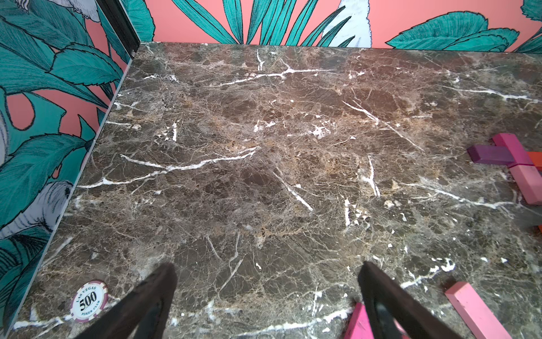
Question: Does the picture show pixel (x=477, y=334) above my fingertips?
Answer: No.

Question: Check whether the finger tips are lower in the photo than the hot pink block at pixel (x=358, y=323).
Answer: No.

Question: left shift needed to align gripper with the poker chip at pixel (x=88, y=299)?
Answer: yes

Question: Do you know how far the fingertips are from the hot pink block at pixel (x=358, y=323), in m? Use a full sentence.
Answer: From the end effector fingertips to the hot pink block at pixel (x=358, y=323) it is 0.205 m.

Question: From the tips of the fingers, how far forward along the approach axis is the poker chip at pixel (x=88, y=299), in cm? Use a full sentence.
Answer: Along where the gripper points, the separation between its tips and the poker chip at pixel (x=88, y=299) is 7.4 cm.

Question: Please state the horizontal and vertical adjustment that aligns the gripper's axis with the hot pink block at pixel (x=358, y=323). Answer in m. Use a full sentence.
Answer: The in-plane displacement from the gripper axis to the hot pink block at pixel (x=358, y=323) amounts to 0.106 m to the right and 0.165 m down.

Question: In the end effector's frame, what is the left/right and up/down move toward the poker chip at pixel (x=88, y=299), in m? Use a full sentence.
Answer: To center the poker chip at pixel (x=88, y=299) on the tool axis, the gripper moves 0.216 m to the left and 0.155 m down.

